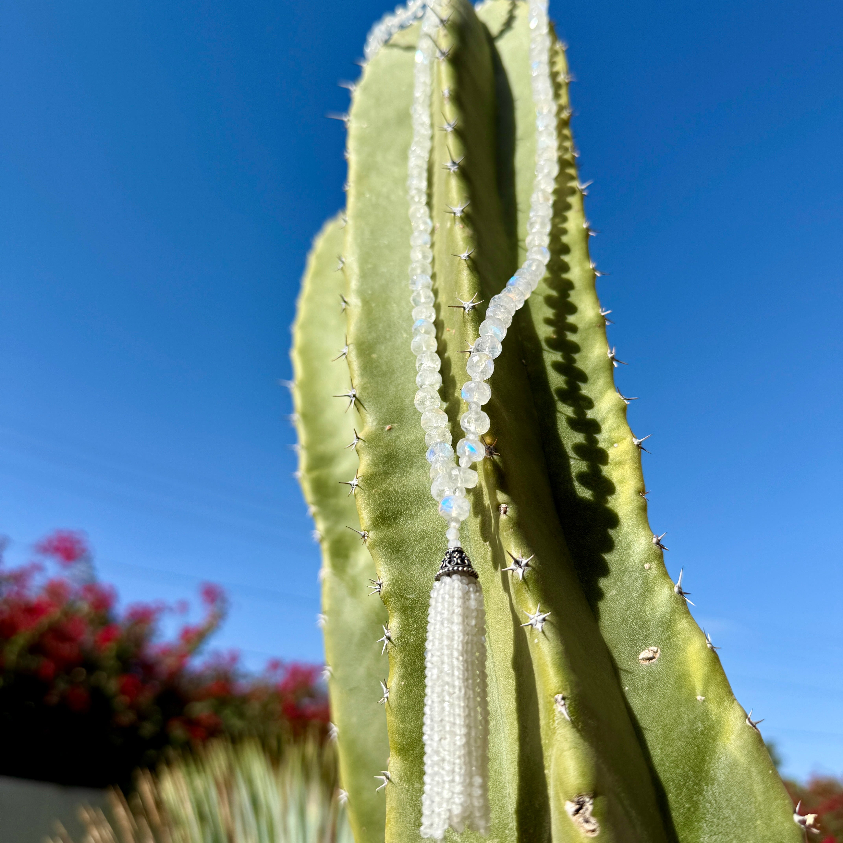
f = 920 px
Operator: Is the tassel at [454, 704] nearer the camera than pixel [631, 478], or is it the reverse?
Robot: the tassel at [454, 704]
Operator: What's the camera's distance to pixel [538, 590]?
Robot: 27.1 cm
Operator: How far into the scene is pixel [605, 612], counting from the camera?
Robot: 29.9 cm
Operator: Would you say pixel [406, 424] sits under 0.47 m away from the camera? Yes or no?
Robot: yes
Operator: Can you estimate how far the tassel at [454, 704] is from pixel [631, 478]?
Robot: 10.0 cm
